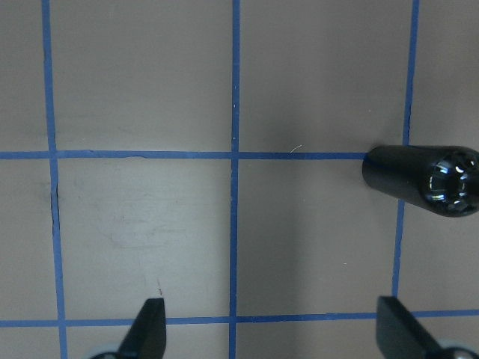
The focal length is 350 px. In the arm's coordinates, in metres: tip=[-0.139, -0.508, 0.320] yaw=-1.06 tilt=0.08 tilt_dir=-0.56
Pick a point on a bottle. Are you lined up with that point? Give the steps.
Bottle: at (435, 177)
Where the gripper would land: (235, 204)
Offset right in the image ~ 0.184 m
Offset up in the image ~ 0.045 m
Image right, in the arm's axes = (cos(yaw), sin(yaw)) = (cos(-1.06), sin(-1.06)) = (0.489, -0.872)
Image up, in the arm's axes = (-sin(yaw), cos(yaw)) = (0.872, 0.489)
Move = offset right * image right + offset up * image up = 0.184 * (0.489, -0.872) + 0.045 * (0.872, 0.489) = (0.129, -0.138) m
Target = tip + move = (-0.139, -0.508) + (0.129, -0.138) = (-0.010, -0.646) m
Length of the move = sqrt(0.129**2 + (-0.138)**2) = 0.189 m
Lined up (within 0.02 m)? 0.189 >= 0.02, so no
